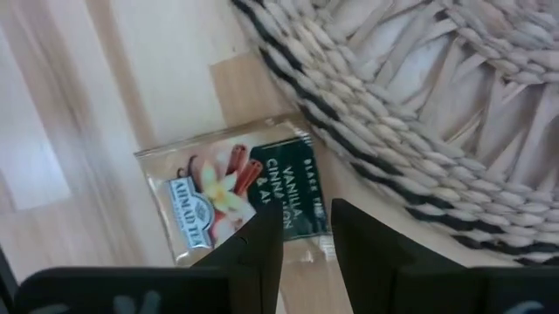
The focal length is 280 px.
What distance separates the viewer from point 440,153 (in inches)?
4.39

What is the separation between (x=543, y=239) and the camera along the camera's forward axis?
0.11m

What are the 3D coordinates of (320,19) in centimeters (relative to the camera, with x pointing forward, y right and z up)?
(11.2, 1.6, 5.5)

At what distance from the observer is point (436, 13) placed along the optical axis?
10.6 centimetres

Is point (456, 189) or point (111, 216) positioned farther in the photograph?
point (111, 216)

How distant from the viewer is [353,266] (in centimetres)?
8.2

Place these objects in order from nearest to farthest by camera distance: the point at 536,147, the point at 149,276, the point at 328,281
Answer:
the point at 149,276
the point at 536,147
the point at 328,281

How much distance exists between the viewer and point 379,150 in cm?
11.5

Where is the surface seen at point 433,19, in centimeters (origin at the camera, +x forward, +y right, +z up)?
(10.6, 5.7, 5.2)

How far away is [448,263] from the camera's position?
0.201 feet

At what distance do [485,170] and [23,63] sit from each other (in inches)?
8.29

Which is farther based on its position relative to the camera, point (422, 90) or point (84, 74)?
point (84, 74)

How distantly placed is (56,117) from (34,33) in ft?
0.13

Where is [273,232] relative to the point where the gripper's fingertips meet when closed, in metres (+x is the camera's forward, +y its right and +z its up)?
(-0.031, -0.012, -0.002)

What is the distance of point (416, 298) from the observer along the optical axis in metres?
0.05

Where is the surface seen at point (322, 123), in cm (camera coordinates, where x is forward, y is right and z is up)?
(11.7, 1.7, 1.4)

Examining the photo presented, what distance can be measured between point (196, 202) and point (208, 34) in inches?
2.92

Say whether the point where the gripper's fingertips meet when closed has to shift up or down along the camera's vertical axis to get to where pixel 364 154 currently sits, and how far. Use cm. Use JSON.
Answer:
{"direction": "up", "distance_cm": 2.0}

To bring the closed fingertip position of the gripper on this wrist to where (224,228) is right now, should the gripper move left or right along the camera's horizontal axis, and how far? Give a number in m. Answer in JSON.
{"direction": "left", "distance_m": 0.036}

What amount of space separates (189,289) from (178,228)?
105 mm

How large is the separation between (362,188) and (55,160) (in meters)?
0.15

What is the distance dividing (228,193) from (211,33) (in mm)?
69

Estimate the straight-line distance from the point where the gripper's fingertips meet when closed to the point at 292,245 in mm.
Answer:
29

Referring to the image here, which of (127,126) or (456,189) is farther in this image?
(127,126)

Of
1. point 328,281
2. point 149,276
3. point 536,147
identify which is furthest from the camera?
point 328,281

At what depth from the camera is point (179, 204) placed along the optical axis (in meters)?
0.13

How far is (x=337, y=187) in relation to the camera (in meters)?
0.12
